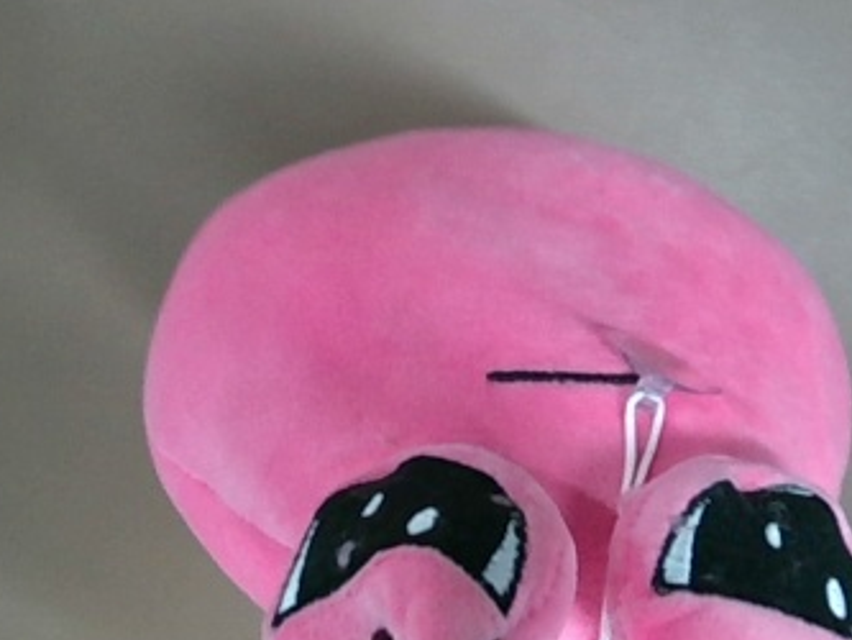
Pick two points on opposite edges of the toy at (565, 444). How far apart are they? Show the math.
Actual size ≈ 16.9 cm
Endpoints: (146, 379), (838, 487)
Size in the image = √((838 - 146)² + (487 - 379)²) = 700 px
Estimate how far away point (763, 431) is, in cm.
21.2
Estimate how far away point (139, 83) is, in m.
0.44
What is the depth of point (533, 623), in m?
0.16
